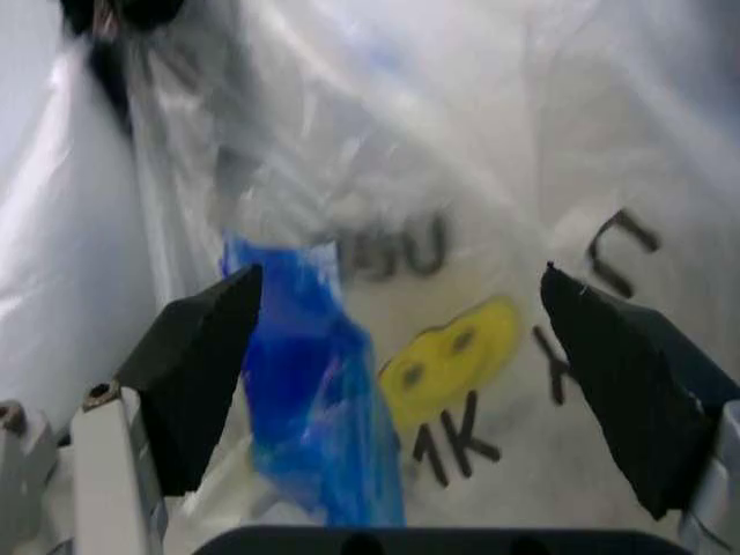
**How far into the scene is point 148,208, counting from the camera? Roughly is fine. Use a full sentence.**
Seen from the camera, point 148,208 lies at a depth of 18 centimeters.

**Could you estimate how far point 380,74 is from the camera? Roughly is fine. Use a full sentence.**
Measured from the camera, point 380,74 is 20 centimeters away.

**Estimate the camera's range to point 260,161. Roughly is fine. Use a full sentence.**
The camera is separated from point 260,161 by 19 centimeters.

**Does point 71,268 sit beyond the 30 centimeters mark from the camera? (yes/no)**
no

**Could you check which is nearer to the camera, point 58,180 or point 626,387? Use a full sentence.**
Between point 58,180 and point 626,387, the one closer to the camera is point 626,387.

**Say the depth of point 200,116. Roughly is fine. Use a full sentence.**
The range from the camera to point 200,116 is 17 centimeters.

